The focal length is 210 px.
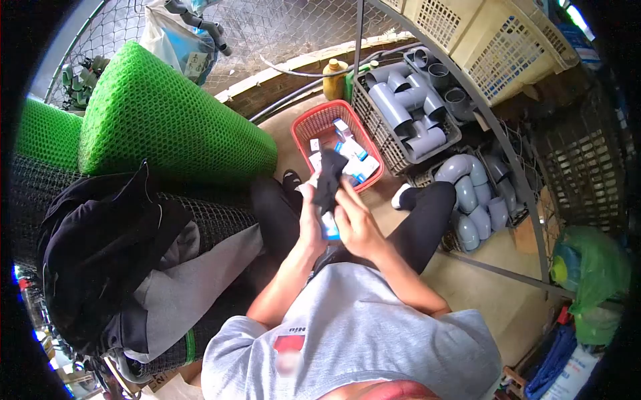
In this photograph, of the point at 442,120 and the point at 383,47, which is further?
the point at 383,47

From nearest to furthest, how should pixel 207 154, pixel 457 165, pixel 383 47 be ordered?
pixel 207 154 → pixel 457 165 → pixel 383 47

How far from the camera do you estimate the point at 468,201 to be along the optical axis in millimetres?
790

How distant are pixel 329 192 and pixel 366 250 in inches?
4.91

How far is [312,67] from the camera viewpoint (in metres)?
1.03

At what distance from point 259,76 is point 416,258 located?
1.22 meters

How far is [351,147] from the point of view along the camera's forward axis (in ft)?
3.28

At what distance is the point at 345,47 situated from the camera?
98.8 cm

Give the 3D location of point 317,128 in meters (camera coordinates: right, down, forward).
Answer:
(-0.051, -0.425, 1.113)

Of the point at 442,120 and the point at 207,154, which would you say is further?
the point at 442,120

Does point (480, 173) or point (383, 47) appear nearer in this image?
point (480, 173)

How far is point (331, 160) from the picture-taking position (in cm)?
38.1

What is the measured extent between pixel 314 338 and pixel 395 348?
106 millimetres

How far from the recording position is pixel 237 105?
109.7 centimetres

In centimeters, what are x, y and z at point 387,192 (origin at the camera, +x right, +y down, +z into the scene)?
(33.8, -6.1, 111.3)

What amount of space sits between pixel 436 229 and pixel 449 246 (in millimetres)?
485

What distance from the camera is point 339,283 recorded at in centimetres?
40.2

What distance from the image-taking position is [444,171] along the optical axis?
81.3 cm

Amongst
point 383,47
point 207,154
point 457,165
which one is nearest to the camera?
point 207,154

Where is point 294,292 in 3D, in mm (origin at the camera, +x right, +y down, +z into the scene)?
(-66, 186, 400)

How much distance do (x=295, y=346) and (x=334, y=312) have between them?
11.0 cm

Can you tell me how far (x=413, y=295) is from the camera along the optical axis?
14.35 inches

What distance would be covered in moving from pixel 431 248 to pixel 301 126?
2.736 ft
